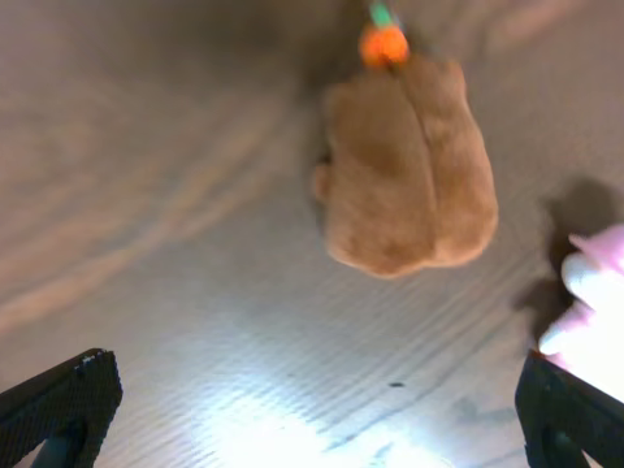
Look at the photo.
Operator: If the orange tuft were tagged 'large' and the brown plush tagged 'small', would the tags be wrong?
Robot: Yes.
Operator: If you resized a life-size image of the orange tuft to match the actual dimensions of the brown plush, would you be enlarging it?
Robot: Yes.
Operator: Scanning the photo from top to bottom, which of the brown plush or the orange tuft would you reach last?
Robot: The brown plush.
